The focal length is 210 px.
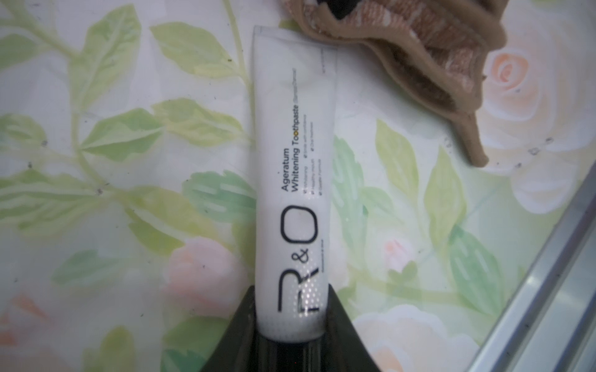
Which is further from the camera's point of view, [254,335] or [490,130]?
[490,130]

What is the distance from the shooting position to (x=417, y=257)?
0.360 ft

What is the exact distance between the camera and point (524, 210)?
12.2cm

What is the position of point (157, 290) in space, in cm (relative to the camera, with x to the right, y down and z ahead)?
(-6.1, 4.5, 9.3)

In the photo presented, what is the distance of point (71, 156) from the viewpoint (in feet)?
0.315

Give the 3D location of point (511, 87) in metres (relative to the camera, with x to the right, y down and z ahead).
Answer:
(0.139, -0.057, 0.133)

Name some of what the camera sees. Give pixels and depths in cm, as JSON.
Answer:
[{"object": "held tube", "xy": [291, 180], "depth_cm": 8.7}]

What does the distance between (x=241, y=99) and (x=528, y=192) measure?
0.175 m

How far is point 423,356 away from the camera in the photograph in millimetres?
103

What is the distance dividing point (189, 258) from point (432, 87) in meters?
0.148

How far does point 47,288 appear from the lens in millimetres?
89

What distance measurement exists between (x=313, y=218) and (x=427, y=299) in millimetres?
79

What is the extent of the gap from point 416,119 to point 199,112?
0.119 meters

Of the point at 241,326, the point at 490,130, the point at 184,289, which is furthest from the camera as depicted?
the point at 490,130

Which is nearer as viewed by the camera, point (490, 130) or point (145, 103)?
point (145, 103)

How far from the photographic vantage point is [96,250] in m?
0.092

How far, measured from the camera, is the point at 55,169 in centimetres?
9.5

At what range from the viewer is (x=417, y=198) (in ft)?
0.374
